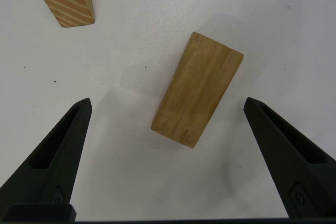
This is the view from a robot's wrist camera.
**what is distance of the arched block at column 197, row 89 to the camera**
11.2 cm

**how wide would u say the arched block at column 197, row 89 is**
2.9 cm

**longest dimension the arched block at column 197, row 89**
5.9 cm

